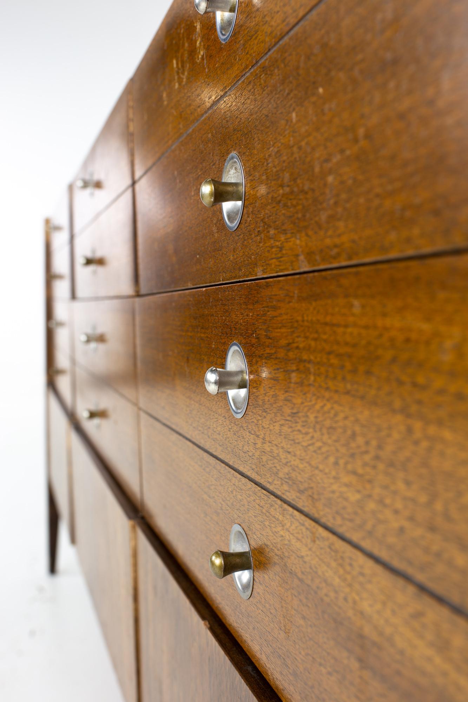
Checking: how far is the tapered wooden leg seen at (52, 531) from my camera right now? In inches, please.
64.4 in
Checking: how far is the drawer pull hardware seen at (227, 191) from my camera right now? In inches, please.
22.8 in
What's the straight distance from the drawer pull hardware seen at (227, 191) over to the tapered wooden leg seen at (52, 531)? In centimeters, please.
123.2 cm
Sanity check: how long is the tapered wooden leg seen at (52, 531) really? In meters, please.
0.188 m
